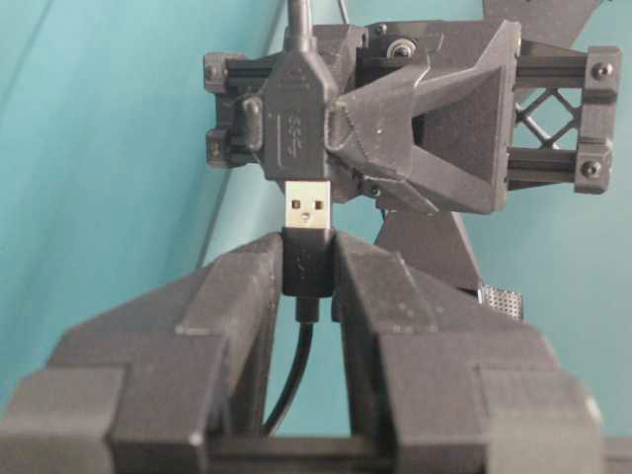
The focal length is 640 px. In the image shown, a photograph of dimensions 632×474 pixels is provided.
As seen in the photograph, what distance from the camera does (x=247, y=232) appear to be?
0.477m

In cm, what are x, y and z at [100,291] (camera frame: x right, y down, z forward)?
(-12.1, 2.6, 36.6)

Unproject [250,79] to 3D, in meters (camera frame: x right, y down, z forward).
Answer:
(-0.020, -0.054, 0.209)

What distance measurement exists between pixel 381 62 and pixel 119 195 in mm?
215

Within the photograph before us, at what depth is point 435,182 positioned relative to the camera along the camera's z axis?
0.138 m

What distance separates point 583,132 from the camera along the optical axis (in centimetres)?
15.7

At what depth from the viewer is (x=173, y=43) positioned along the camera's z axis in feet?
1.159

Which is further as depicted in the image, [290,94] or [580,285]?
[580,285]

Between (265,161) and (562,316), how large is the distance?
490 millimetres

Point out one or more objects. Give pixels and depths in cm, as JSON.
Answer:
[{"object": "USB", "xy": [305, 208], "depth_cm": 15.0}, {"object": "dark socket", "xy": [297, 124], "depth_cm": 11.5}]

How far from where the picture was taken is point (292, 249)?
0.504 ft

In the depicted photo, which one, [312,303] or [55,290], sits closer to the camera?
[312,303]

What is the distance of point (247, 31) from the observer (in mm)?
421

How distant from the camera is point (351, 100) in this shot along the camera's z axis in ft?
0.355

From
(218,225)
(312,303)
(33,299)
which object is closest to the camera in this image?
(312,303)

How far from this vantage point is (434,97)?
0.131 m

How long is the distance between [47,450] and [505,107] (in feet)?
0.432

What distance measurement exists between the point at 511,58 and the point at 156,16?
231mm
